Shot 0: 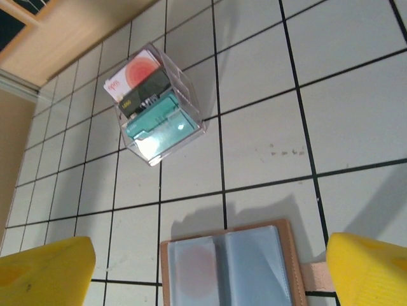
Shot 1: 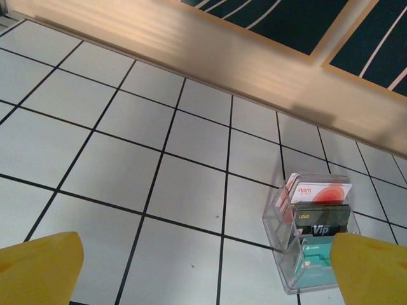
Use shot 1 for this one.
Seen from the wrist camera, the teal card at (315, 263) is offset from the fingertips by 12.9 cm right.
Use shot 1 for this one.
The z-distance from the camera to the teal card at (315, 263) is 28.8 cm.
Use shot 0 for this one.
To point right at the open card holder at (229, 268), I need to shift 2.4 cm right and 14.1 cm down.
